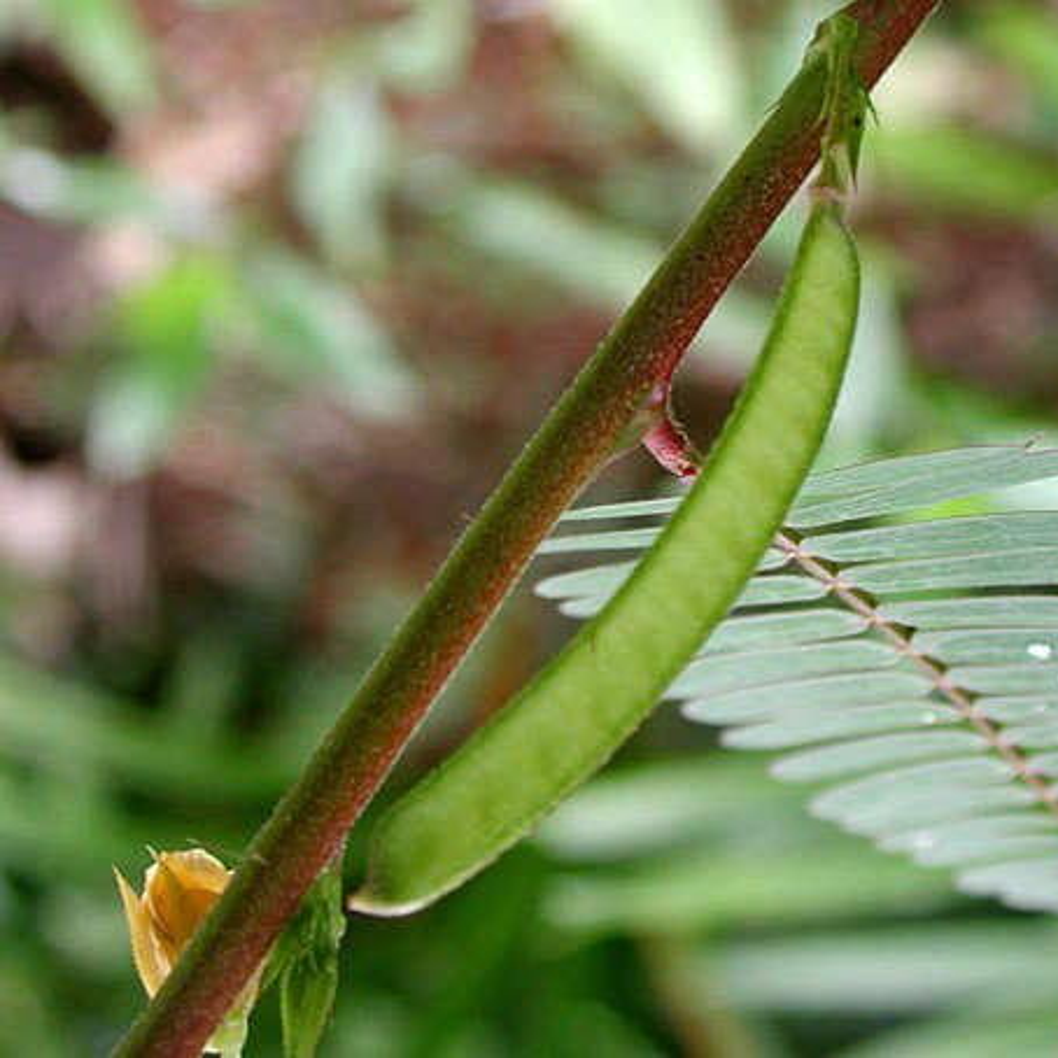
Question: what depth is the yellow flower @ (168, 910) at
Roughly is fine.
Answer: About 12cm

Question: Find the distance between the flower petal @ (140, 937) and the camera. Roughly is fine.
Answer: About 12cm

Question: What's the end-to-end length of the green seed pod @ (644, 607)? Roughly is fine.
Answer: About 3cm

